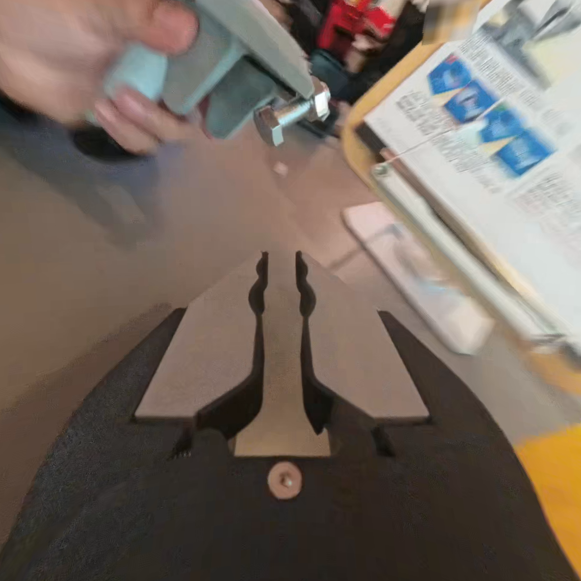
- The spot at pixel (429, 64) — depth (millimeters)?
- 266 mm.
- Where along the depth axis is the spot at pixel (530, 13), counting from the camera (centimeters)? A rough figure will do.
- 24 cm.
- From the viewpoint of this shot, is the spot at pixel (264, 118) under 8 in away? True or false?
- True.
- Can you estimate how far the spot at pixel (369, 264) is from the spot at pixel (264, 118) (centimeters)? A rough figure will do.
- 25 cm.
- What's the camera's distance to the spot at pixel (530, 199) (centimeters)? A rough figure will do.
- 25 cm.
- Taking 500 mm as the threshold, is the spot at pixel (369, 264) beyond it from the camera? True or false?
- False.
